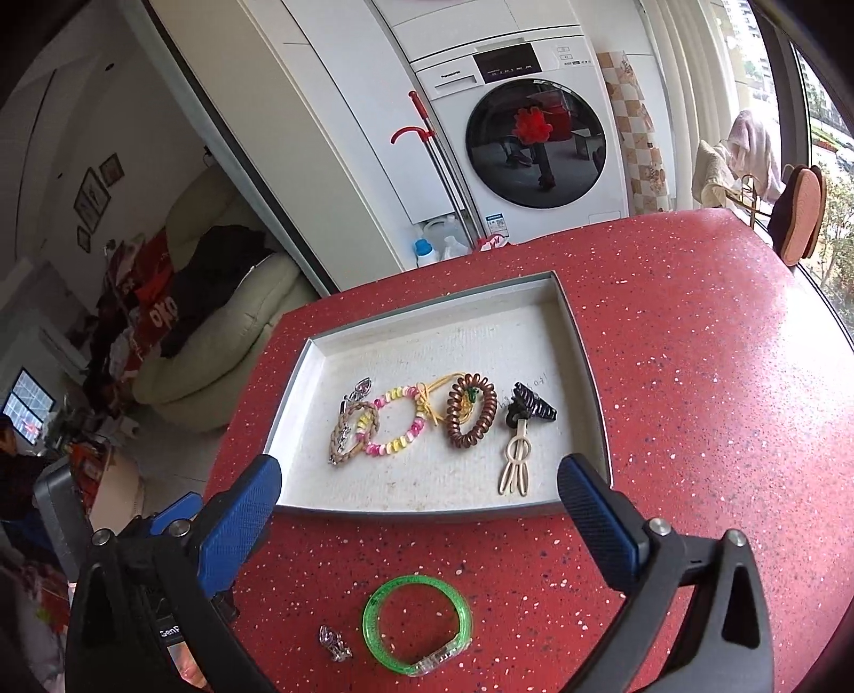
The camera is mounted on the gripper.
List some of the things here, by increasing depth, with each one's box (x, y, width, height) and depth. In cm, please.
black hair claw clip: [513, 382, 44, 40]; 22.6 cm
brown spiral hair tie: [445, 374, 53, 74]; 25.5 cm
pink yellow beaded bracelet: [364, 386, 62, 70]; 27.3 cm
brown spiral hair tie: [329, 401, 50, 65]; 29.6 cm
white washing machine: [412, 27, 216, 216]; 81.4 cm
beige sofa: [132, 166, 186, 266]; 107.9 cm

